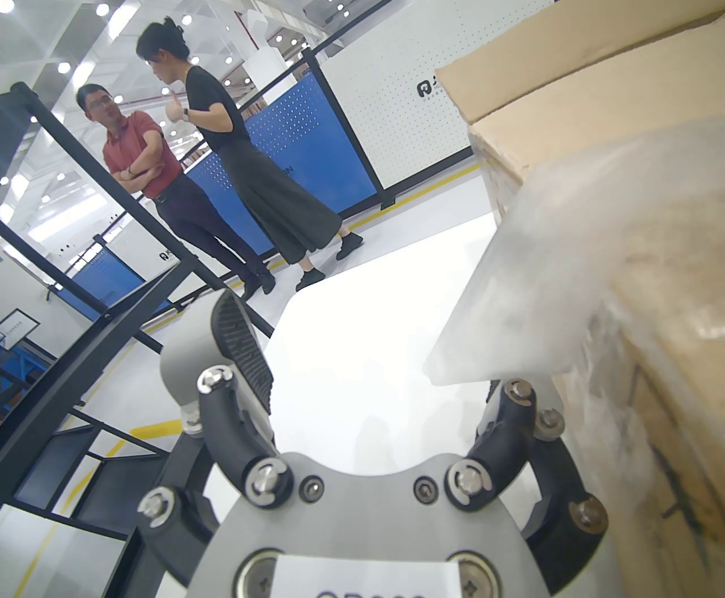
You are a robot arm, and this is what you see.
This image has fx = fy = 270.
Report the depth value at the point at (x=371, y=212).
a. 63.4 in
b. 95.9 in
b
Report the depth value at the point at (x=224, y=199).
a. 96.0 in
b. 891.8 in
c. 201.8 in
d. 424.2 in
a
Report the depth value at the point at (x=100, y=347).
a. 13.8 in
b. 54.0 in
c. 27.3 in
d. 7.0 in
a
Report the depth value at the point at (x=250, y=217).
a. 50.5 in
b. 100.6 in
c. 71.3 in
b
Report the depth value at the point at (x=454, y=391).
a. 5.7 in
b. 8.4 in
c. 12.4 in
b
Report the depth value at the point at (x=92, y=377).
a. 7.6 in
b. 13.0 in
b
